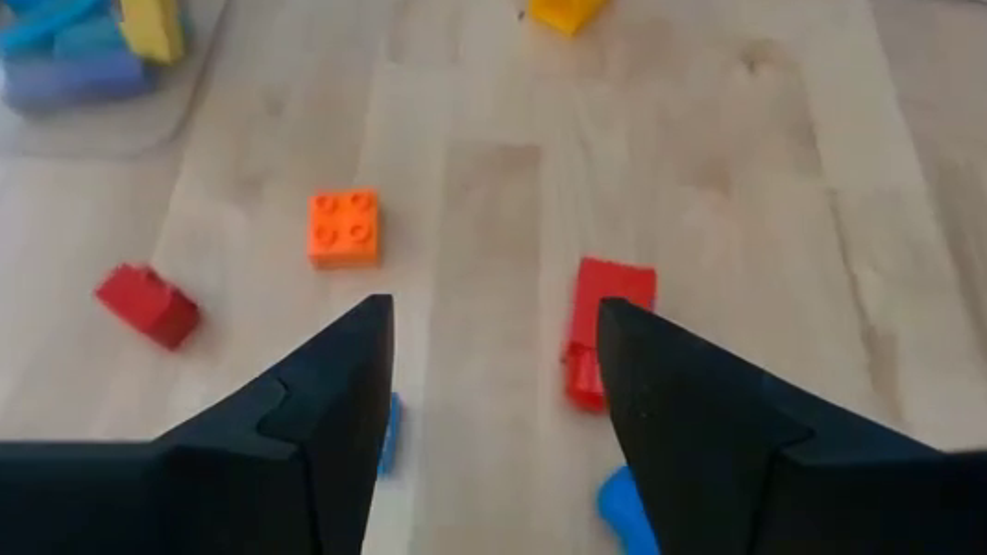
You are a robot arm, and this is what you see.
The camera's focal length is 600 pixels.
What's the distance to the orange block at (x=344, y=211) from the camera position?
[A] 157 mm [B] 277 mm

[B] 277 mm

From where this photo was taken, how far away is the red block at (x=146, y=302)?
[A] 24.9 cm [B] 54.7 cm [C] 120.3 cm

[A] 24.9 cm

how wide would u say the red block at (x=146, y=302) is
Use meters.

0.022 m

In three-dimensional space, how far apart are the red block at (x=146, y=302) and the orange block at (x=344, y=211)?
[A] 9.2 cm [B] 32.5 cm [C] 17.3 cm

[A] 9.2 cm

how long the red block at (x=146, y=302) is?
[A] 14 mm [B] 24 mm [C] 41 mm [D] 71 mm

[C] 41 mm

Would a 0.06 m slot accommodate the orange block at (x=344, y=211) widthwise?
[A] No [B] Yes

[B] Yes

